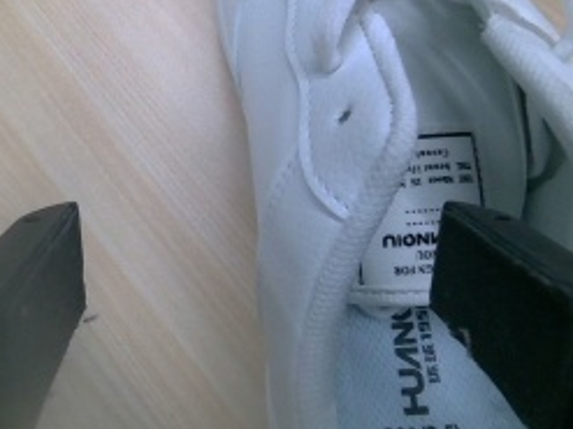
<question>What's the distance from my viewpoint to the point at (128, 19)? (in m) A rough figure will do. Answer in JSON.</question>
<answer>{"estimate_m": 0.21}</answer>
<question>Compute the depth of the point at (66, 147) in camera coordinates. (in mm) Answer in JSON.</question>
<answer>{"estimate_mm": 195}</answer>
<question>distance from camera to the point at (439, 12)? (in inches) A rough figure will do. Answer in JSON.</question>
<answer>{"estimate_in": 6}</answer>
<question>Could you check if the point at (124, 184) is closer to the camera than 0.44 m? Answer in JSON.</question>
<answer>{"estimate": true}</answer>
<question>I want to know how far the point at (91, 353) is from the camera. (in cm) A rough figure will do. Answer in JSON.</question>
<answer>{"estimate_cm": 18}</answer>
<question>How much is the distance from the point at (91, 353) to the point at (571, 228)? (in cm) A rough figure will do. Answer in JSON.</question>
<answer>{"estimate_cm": 16}</answer>
